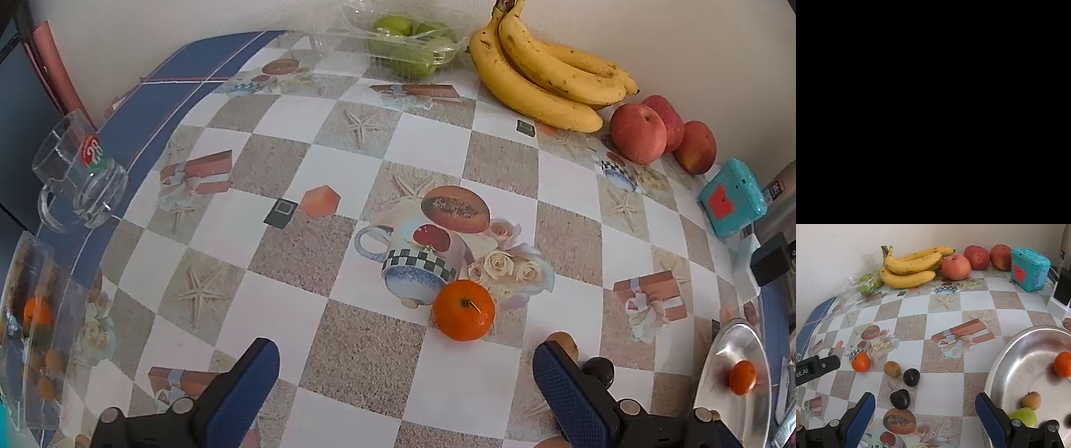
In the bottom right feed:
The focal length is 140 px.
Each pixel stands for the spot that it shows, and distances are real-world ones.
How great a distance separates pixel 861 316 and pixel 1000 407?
1.219 feet

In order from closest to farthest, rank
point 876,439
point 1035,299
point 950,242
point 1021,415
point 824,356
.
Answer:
point 1021,415 → point 876,439 → point 1035,299 → point 824,356 → point 950,242

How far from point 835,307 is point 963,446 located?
1.974 ft

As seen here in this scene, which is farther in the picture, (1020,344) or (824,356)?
(824,356)

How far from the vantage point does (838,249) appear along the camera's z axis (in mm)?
387

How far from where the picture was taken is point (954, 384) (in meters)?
0.187

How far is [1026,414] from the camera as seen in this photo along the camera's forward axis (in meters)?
0.114

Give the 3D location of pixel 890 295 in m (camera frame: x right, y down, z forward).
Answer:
(-0.117, -0.114, 0.366)

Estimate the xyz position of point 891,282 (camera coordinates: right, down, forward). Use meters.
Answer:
(-0.115, -0.153, 0.363)

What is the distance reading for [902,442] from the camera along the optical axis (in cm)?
14.7

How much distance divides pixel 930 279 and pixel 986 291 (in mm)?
143

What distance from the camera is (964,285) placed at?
32.0 cm

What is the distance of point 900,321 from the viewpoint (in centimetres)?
29.1

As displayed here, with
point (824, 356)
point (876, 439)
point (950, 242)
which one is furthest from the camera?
point (950, 242)

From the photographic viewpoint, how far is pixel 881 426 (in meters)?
0.167

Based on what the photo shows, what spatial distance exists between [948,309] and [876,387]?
0.201 meters

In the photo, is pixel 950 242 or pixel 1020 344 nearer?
pixel 1020 344

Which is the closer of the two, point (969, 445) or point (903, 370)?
point (969, 445)

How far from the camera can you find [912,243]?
1.284 ft

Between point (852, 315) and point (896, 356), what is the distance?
23.5 cm

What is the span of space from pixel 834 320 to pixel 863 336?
0.190 meters

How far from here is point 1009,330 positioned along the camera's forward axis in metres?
0.218

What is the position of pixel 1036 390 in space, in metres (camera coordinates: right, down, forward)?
(0.151, 0.070, 0.149)
